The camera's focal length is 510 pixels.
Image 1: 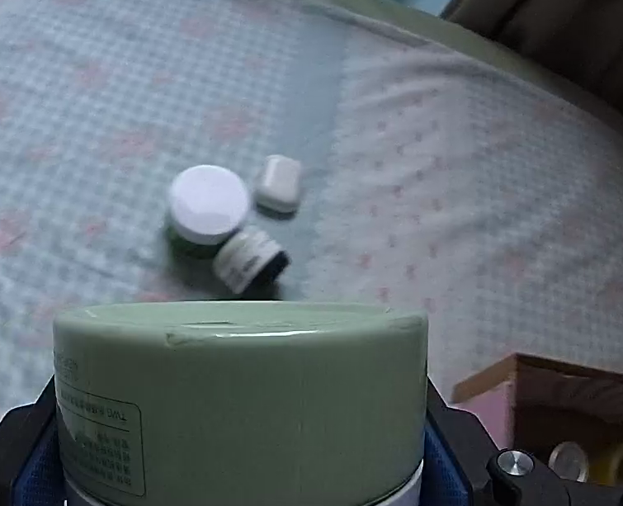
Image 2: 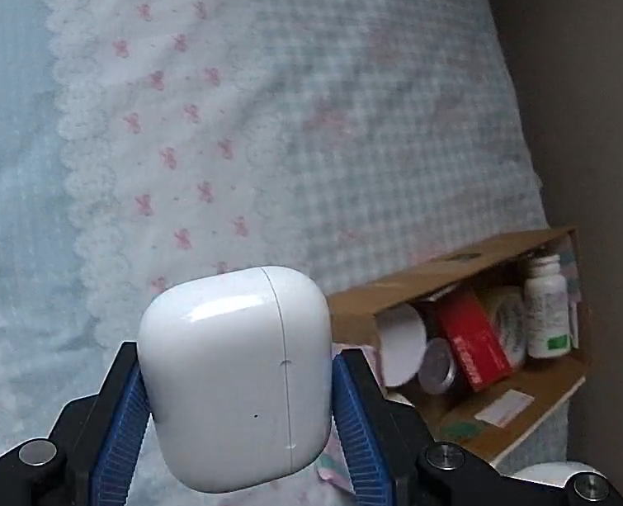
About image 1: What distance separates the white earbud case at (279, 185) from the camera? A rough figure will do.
49 centimetres.

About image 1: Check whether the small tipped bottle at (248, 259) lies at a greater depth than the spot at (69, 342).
Yes.

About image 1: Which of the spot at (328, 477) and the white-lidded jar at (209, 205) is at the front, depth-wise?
The spot at (328, 477).

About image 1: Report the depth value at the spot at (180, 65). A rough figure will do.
55 centimetres.

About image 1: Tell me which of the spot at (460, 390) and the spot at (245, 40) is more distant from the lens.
The spot at (245, 40).

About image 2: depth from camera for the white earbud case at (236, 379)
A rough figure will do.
10 centimetres.

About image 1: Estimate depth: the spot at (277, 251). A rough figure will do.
42 centimetres.

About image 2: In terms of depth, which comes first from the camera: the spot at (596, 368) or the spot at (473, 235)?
The spot at (473, 235).

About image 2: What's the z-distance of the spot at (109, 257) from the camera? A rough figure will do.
34 centimetres.

